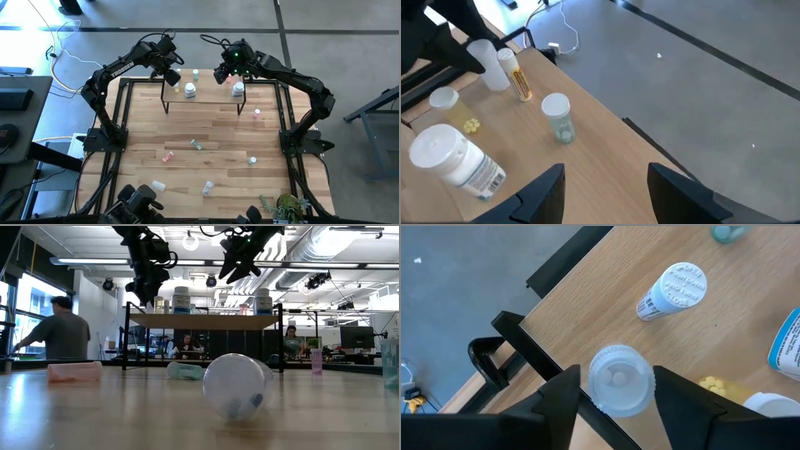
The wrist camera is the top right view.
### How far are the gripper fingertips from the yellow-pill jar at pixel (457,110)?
Something like 8.3 inches.

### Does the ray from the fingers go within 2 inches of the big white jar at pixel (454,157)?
No.

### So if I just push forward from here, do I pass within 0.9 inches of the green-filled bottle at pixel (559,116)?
No.

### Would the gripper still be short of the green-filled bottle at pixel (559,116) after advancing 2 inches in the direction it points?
Yes.

